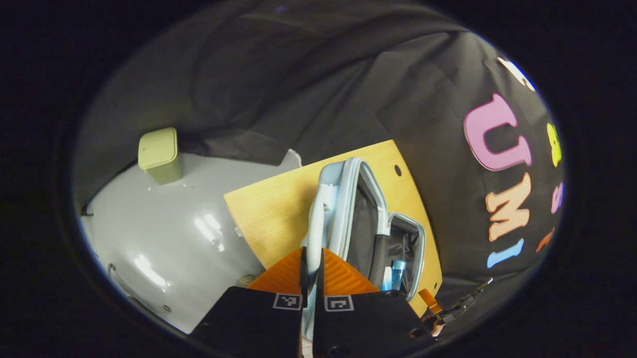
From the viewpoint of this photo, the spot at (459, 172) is 0.49 m away.
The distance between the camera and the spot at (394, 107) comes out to 0.64 m.
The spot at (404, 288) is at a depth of 0.34 m.
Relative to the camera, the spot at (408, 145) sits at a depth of 0.66 m.
